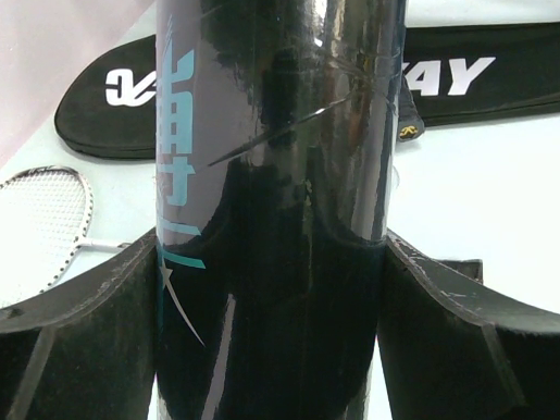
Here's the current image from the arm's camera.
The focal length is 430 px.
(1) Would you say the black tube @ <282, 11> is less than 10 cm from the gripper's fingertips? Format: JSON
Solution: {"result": true}
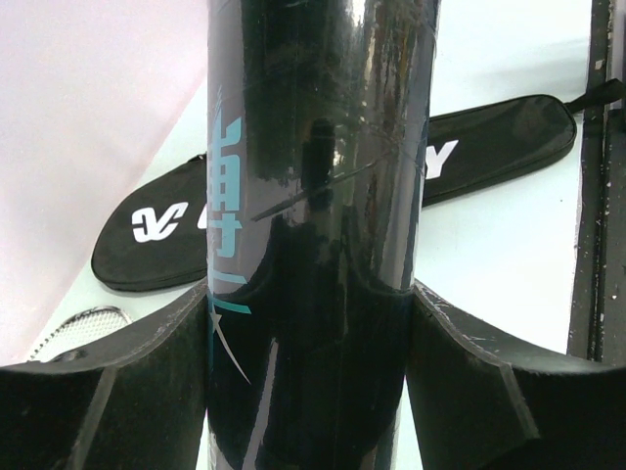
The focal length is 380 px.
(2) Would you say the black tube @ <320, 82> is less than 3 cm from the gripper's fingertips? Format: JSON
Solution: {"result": false}
